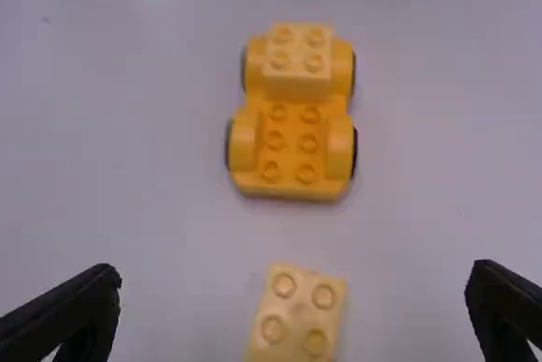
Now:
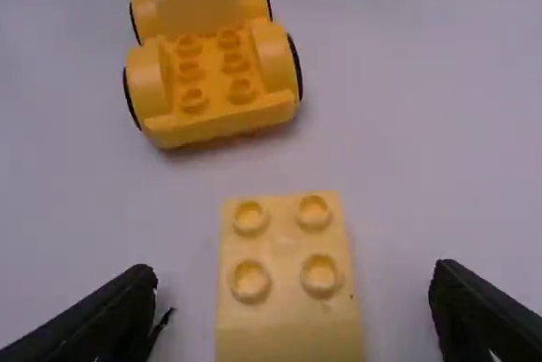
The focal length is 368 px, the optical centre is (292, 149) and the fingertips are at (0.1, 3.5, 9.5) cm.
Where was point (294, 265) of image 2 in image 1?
[301, 330]
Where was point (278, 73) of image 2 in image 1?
[336, 170]
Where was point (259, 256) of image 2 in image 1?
[282, 315]
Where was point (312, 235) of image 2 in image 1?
[319, 311]
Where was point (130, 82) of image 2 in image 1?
[231, 138]
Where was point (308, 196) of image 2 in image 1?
[324, 283]
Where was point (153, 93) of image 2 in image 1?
[245, 152]
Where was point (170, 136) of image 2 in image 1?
[250, 189]
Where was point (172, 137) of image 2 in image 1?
[251, 190]
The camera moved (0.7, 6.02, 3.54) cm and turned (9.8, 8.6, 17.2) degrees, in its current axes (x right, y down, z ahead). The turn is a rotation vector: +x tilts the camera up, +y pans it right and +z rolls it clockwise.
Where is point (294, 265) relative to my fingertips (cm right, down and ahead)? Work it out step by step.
In image 1: (301, 330)
Lens distortion: small
Without the rotation = (301, 330) rotated by (-9.8, -8.6, -17.2) degrees = (313, 411)
Shift in y = 411 - 265 = 146 px
Pixels from centre = 411 - 149 = 262 px
Depth = (focal length * move down - pixels from centre * move ahead) / shift = (368 * 6.02 - 262 * 3.54) / 146 = (2215.36 - 927.48) / 146 = 1287.88 / 146 = 8.8 cm
Right of the camera = (x - centre x) * depth / focal length = (294 - 292) * 8.8 / 368 = 0.0 cm
Down from the camera = (y - centre y) * depth / focal length = (265 - 149) * 8.8 / 368 = 2.8 cm
From the fingertips = (right, down, depth) - fingertips = (0.0, 2.8, 8.8) - (0.1, 3.5, 9.5) = (-0.1, -0.7, -0.7) cm
Between the fingers? yes
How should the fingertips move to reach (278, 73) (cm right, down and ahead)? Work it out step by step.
In image 1: (336, 170)
Lens distortion: small
Without the rotation = (336, 170) rotated by (-9.8, -8.6, -17.2) degrees = (295, 227)
Shift in y = 227 - 73 = 154 px
Pixels from centre = 227 - 149 = 78 px
Depth = (focal length * move down - pixels from centre * move ahead) / shift = (368 * 6.02 - 78 * 3.54) / 154 = (2215.36 - 276.12) / 154 = 1939.24 / 154 = 12.6 cm
Right of the camera = (x - centre x) * depth / focal length = (278 - 292) * 12.6 / 368 = -0.5 cm
Down from the camera = (y - centre y) * depth / focal length = (73 - 149) * 12.6 / 368 = -2.6 cm
From the fingertips = (right, down, depth) - fingertips = (-0.5, -2.6, 12.6) - (0.1, 3.5, 9.5) = (-0.6, -6.1, 3.1) cm
Between the fingers? no
